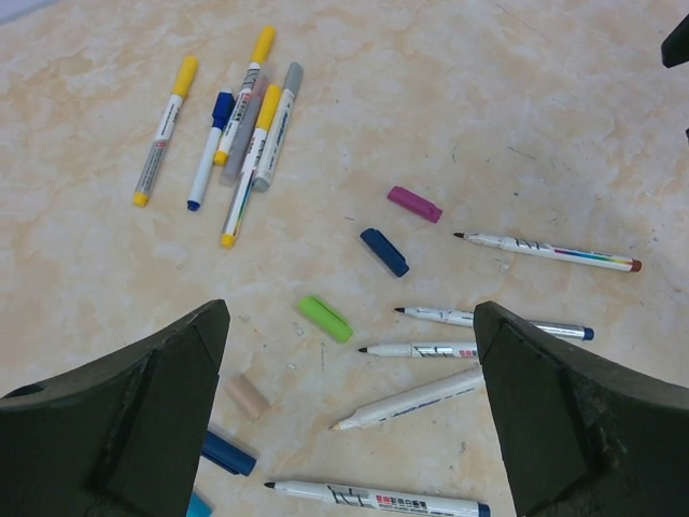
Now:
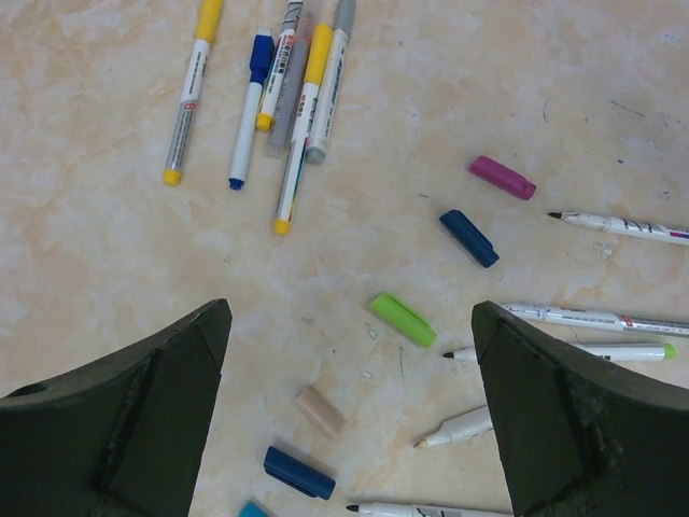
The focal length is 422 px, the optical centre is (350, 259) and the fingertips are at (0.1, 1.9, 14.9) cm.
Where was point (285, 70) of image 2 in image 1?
[241, 119]
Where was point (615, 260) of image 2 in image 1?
[512, 273]
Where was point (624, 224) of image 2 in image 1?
[516, 242]
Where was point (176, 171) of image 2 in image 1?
[144, 194]
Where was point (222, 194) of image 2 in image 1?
[181, 214]
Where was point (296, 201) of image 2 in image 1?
[241, 220]
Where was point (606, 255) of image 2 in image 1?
[504, 269]
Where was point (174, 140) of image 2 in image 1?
[145, 169]
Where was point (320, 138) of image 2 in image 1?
[264, 170]
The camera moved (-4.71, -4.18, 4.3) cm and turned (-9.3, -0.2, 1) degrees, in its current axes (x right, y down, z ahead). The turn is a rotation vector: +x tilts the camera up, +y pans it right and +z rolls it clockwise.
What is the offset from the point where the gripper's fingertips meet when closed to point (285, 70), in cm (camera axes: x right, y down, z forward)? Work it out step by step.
Same point in image 1: (241, 119)
Lens distortion: small
Corrected for the turn = (241, 119) rotated by (9.3, 0.2, -1) degrees = (232, 40)
Shift in x = 232 − 285 = -53 px
Pixels from centre = 232 − 350 = -118 px
Depth = (focal length × move right − pixels from centre × move ahead) / shift = (422 × (-4.71) − (-118) × 4.3) / (-53) = (-1987.62 − (-507.4)) / (-53) = -1480.22 / (-53) = 27.9 cm
Right of the camera = (x − centre x) × depth / focal length = (285 − 350) × 27.9 / 422 = -4.3 cm
Down from the camera = (y − centre y) × depth / focal length = (70 − 259) × 27.9 / 422 = -12.5 cm
From the fingertips = (right, down, depth) − fingertips = (-4.3, -12.5, 27.9) − (0.1, 1.9, 14.9) = (-4.4, -14.4, 13.0) cm
Would closing now pinch that exact spot? no
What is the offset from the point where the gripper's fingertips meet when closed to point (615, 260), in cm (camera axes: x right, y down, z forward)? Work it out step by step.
Same point in image 1: (512, 273)
Lens distortion: small
Corrected for the turn = (512, 273) rotated by (9.3, 0.2, -1) degrees = (515, 201)
Shift in x = 515 − 615 = -100 px
Pixels from centre = 515 − 350 = 165 px
Depth = (focal length × move right − pixels from centre × move ahead) / shift = (422 × (-4.71) − 165 × 4.3) / (-100) = (-1987.62 − 709.5) / (-100) = -2697.12 / (-100) = 27.0 cm
Right of the camera ≈ 17.2 cm
Down from the camera ≈ 0.1 cm
From the fingertips = (right, down, depth) − fingertips = (17.2, 0.1, 27.0) − (0.1, 1.9, 14.9) = (17.1, -1.8, 12.1) cm
Would closing now pinch that exact spot? no
